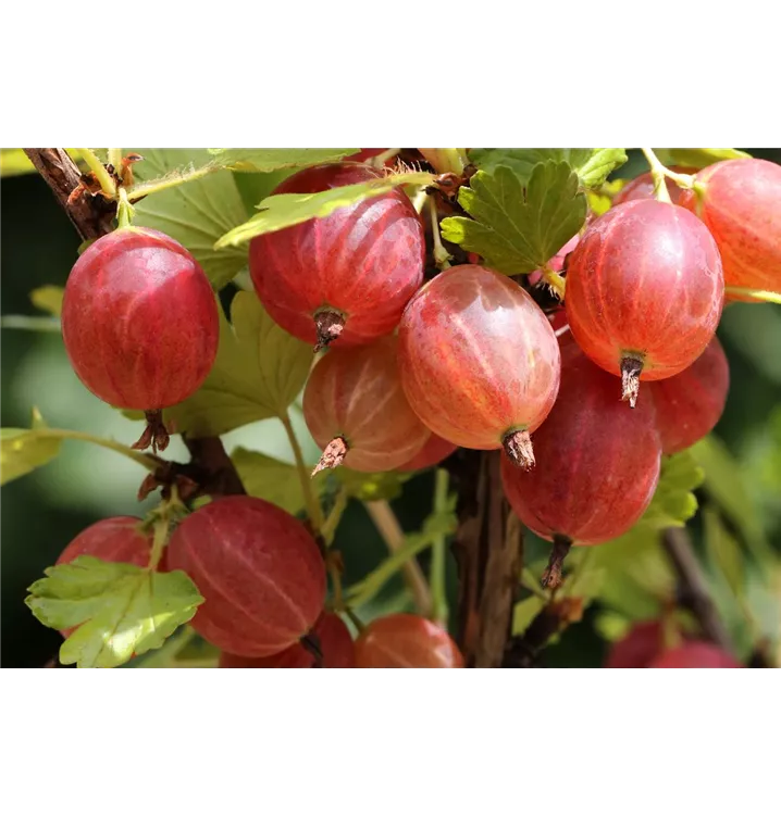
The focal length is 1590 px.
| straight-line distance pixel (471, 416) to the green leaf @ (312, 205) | 2.8 centimetres |
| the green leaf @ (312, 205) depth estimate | 16.8 centimetres |
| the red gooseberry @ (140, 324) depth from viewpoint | 17.4 centimetres |
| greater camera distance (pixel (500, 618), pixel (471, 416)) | pixel (500, 618) |
